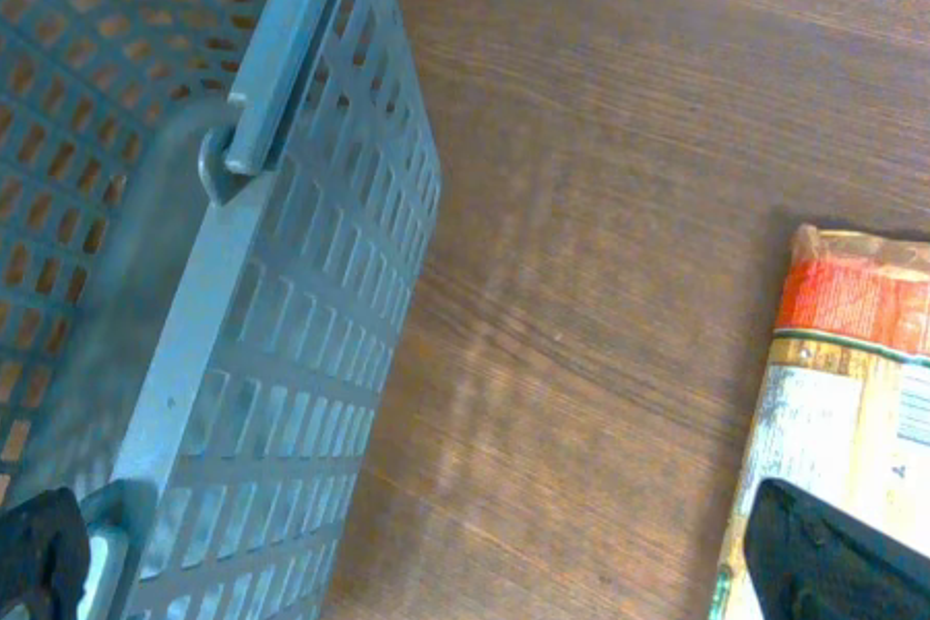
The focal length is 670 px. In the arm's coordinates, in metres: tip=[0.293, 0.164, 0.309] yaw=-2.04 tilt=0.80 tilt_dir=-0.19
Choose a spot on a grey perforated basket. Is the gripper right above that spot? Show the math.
Grey perforated basket: pixel (50, 75)
Where the gripper would land: (571, 505)
Offset right in the image ≈ -0.277 m
Offset up in the image ≈ 0.239 m
Image right, in the arm's axes = (cos(yaw), sin(yaw)) = (cos(-2.04), sin(-2.04)) = (-0.452, -0.892)
Image up, in the arm's axes = (-sin(yaw), cos(yaw)) = (0.892, -0.452)
Move = offset right × image right + offset up × image up = -0.277 × (-0.452, -0.892) + 0.239 × (0.892, -0.452) = (0.338, 0.139) m
Target = tip + move = (0.293, 0.164) + (0.338, 0.139) = (0.631, 0.303) m
Length of the move = √(0.338² + 0.139²) = 0.365 m
Lined up (within 0.02 m)? 0.365 ≥ 0.02, so no
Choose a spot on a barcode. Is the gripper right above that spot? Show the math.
Barcode: pixel (926, 395)
Where the gripper would land: (571, 505)
Offset right in the image ≈ 0.178 m
Offset up in the image ≈ 0.052 m
Image right, in the arm's axes = (cos(yaw), sin(yaw)) = (cos(-2.04), sin(-2.04)) = (-0.452, -0.892)
Image up, in the arm's axes = (-sin(yaw), cos(yaw)) = (0.892, -0.452)
Move = offset right × image right + offset up × image up = 0.178 × (-0.452, -0.892) + 0.052 × (0.892, -0.452) = (-0.034, -0.182) m
Target = tip + move = (0.293, 0.164) + (-0.034, -0.182) = (0.259, -0.018) m
Length of the move = √((-0.034)² + (-0.182)²) = 0.185 m
Lined up (within 0.02 m)? 0.185 ≥ 0.02, so no
